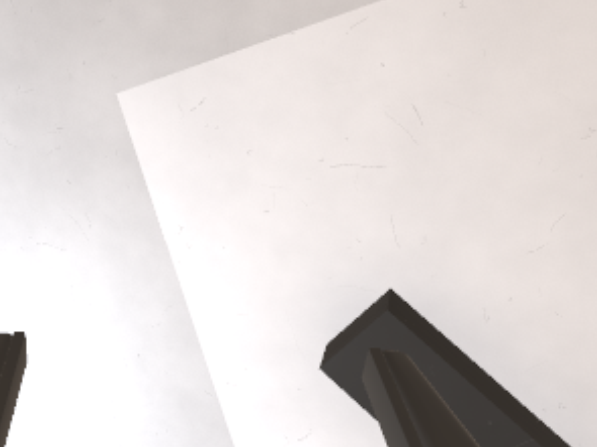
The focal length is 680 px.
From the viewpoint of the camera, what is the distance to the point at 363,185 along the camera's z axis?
0.37 meters

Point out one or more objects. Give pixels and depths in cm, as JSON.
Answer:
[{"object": "block", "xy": [480, 407], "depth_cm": 35.9}]

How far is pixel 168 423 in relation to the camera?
0.43m

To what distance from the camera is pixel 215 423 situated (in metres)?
0.43

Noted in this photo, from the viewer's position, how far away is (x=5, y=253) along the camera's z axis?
0.42 metres
